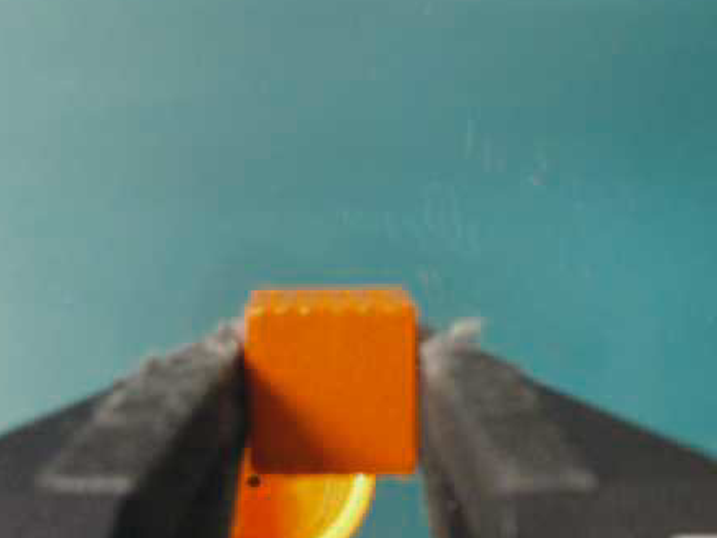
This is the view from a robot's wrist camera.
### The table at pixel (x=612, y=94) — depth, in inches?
Somewhere near 14 in.

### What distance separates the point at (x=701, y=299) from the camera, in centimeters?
Its depth is about 34 cm.

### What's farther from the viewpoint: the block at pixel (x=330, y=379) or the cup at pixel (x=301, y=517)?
The farther one is the cup.

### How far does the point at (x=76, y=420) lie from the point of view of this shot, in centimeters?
I'd estimate 10 cm.

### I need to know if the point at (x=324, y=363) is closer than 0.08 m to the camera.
no

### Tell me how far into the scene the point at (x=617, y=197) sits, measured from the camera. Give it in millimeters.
Roughly 343 mm from the viewpoint.

